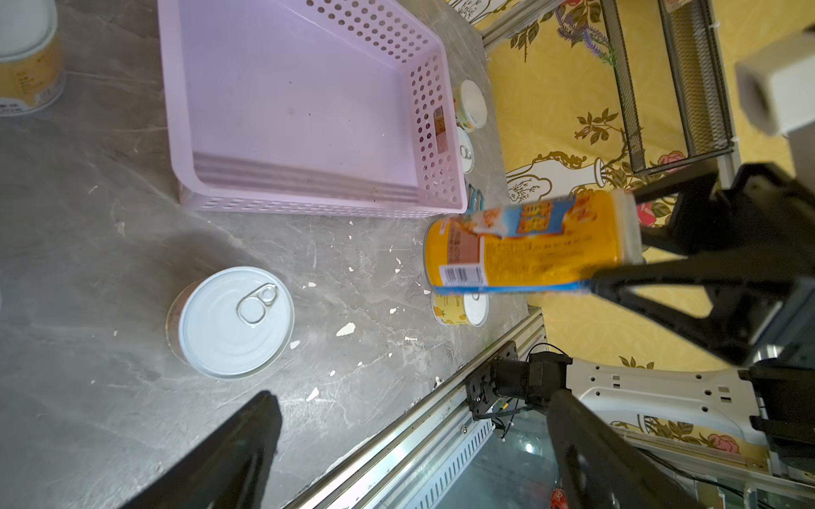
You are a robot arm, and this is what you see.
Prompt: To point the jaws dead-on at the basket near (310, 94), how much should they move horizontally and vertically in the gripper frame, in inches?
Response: 4.7 in left and 3.4 in up.

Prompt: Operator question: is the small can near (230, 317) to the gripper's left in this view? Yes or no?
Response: Yes.

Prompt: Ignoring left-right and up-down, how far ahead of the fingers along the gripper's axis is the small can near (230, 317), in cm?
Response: About 9.9 cm.

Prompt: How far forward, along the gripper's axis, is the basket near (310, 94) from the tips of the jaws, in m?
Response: About 0.324 m.

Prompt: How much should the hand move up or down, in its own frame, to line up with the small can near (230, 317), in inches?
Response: 1.8 in down.

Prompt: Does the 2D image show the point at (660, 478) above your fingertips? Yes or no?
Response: No.

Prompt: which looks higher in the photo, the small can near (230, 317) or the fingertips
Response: The small can near (230, 317).

